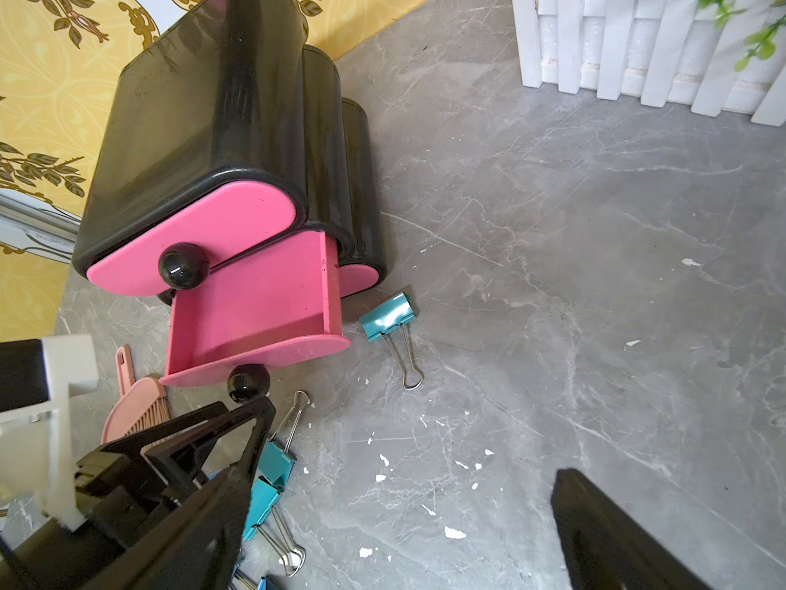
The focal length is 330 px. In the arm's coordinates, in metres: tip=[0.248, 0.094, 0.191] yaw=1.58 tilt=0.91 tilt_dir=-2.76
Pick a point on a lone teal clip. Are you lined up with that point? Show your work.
Lone teal clip: pixel (388, 316)
Going straight down, the gripper lands at: (498, 452)
Error right in the picture: about -0.086 m
Error up in the picture: about 0.107 m
Picture right, in the arm's axes = (cos(yaw), sin(yaw)) = (cos(1.58), sin(1.58)) = (-0.009, 1.000)
Picture up, in the arm's axes = (-sin(yaw), cos(yaw)) = (-1.000, -0.009)
Move = error right * picture right + error up * picture up = -0.086 * (-0.009, 1.000) + 0.107 * (-1.000, -0.009) = (-0.106, -0.087) m
Target = tip + move = (0.248, 0.094) + (-0.106, -0.087) = (0.142, 0.007) m
Distance to move = sqrt((-0.106)^2 + (-0.087)^2) = 0.137 m
Lined up (within 0.02 m)? 0.137 >= 0.02, so no
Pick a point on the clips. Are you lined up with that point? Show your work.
Clips: pixel (276, 462)
Going straight down, the gripper lands at: (498, 452)
Error right in the picture: about -0.209 m
Error up in the picture: about -0.015 m
Picture right, in the arm's axes = (cos(yaw), sin(yaw)) = (cos(1.58), sin(1.58)) = (-0.009, 1.000)
Picture up, in the arm's axes = (-sin(yaw), cos(yaw)) = (-1.000, -0.009)
Move = error right * picture right + error up * picture up = -0.209 * (-0.009, 1.000) + (-0.015) * (-1.000, -0.009) = (0.017, -0.209) m
Target = tip + move = (0.248, 0.094) + (0.017, -0.209) = (0.265, -0.115) m
Distance to move = sqrt(0.017^2 + (-0.209)^2) = 0.210 m
Lined up (within 0.02 m)? 0.210 >= 0.02, so no
